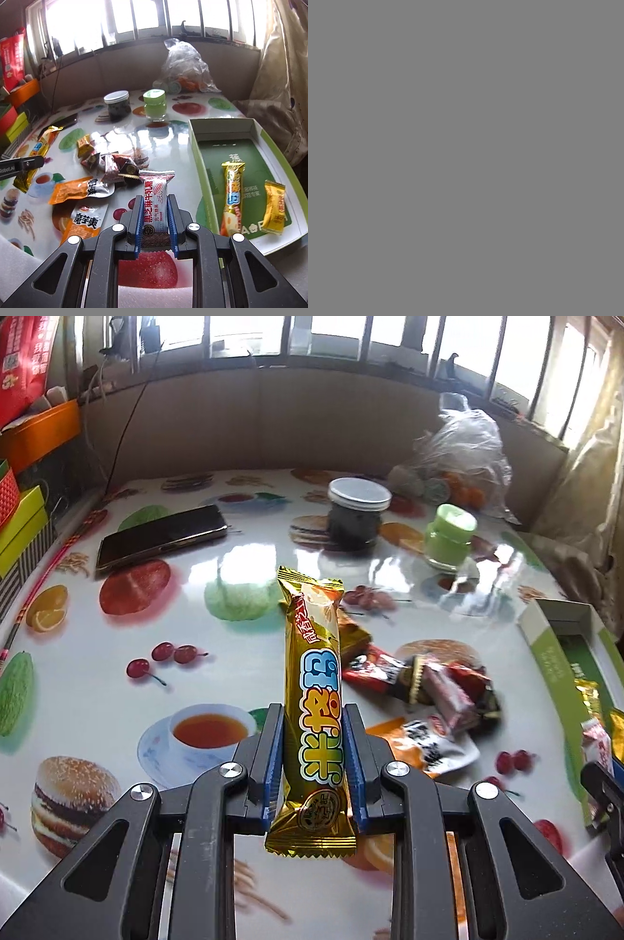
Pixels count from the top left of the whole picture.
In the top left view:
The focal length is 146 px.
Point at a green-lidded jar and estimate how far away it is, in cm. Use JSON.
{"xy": [154, 104], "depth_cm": 31.7}
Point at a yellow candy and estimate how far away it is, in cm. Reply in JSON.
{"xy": [274, 208], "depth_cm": 12.9}
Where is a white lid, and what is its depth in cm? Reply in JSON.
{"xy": [116, 96], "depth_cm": 34.8}
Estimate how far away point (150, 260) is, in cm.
13.6
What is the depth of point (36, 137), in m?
0.397
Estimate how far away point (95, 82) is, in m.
0.544
